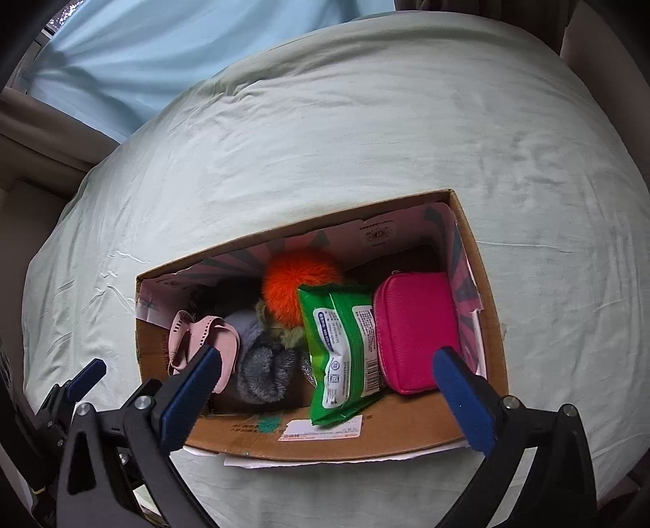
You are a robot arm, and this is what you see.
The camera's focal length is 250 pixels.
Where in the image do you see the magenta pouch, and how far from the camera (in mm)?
(414, 329), 182 mm
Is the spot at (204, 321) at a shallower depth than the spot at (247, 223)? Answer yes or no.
yes
